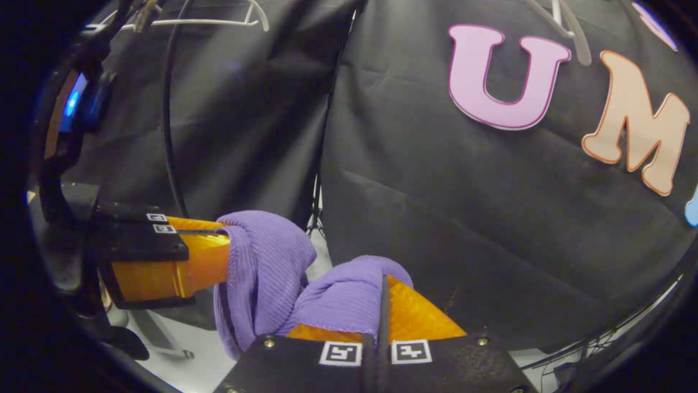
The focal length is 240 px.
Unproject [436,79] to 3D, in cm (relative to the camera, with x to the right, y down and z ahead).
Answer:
(21.6, -33.8, 48.6)

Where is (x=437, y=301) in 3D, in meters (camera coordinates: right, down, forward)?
(0.281, 0.405, 0.657)

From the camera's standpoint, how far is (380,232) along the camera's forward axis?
0.705 meters

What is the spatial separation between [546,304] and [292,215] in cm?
87.1

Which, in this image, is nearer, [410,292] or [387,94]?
[410,292]

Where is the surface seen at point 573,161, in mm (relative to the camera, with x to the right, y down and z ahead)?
(476, -77, 310)

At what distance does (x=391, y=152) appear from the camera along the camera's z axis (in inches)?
24.43

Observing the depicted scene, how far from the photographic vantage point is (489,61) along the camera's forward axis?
371 mm

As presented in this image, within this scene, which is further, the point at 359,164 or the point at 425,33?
the point at 359,164

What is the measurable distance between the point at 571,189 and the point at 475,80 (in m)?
0.371

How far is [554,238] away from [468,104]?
1.411 feet

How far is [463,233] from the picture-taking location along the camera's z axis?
53.8 cm

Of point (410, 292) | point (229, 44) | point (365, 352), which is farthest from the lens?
point (229, 44)

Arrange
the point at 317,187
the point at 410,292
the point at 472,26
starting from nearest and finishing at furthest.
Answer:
the point at 410,292
the point at 472,26
the point at 317,187

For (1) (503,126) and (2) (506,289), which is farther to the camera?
(2) (506,289)

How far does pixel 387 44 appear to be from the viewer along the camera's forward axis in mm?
524

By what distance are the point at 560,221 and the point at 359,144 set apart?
1.973ft

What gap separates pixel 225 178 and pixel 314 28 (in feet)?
1.849

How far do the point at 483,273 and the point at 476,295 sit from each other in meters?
0.100

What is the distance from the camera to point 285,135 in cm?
66.4

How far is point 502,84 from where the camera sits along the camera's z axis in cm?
37.7

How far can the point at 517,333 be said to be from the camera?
47.3 cm

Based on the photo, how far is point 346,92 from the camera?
65.4 cm
